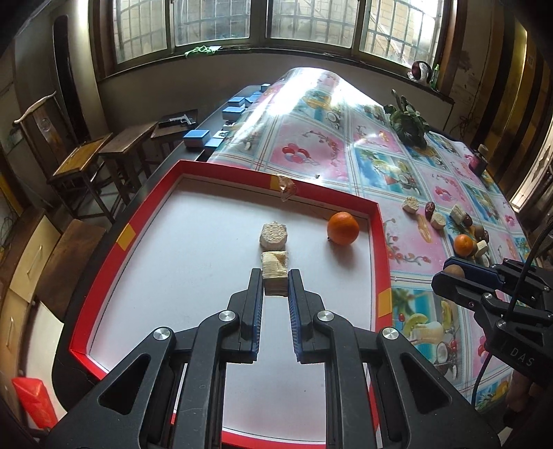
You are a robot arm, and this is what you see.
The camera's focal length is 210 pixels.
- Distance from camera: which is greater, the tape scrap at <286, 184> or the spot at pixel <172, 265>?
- The tape scrap at <286, 184>
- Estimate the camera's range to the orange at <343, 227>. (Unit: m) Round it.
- About 0.21 meters
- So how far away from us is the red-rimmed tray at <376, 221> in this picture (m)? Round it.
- About 0.23 meters
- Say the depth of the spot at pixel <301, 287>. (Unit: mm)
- About 102 millimeters
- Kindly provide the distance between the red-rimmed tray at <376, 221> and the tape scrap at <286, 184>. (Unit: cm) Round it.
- About 11 centimeters
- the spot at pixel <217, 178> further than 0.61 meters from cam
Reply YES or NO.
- NO
